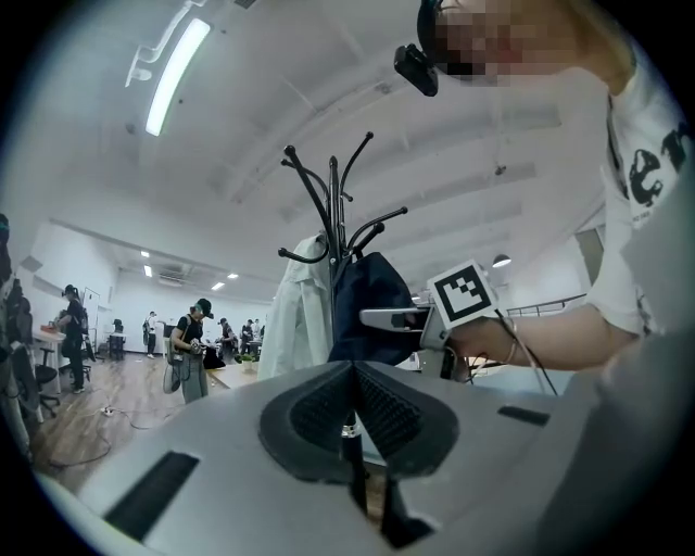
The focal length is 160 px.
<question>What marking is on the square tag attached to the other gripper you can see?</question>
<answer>It has a black-and-white blocky pattern, like a fiducial marker.</answer>
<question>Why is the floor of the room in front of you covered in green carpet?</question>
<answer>It isn't; it's brown wood-look flooring.</answer>
<question>The spot at pixel (426, 352) is how far from the camera? (Unit: centimeters) No need to be exact. Number only.</question>
<answer>21</answer>
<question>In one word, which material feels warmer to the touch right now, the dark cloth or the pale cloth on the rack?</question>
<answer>Unknown</answer>
<question>what is distance of the spot at pixel (455, 188) to the camera
(Unit: centimeters) No need to be exact. Number only.</question>
<answer>279</answer>
<question>Which has the larger distance to the camera, the spot at pixel (243, 164) or the spot at pixel (407, 270)?</question>
<answer>spot at pixel (407, 270)</answer>
<question>What is the depth value of the bag located at (369, 305)? (Unit: centimeters) No need to be exact. Number only.</question>
<answer>28</answer>
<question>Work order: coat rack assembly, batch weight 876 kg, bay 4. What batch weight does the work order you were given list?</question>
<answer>876 kg</answer>
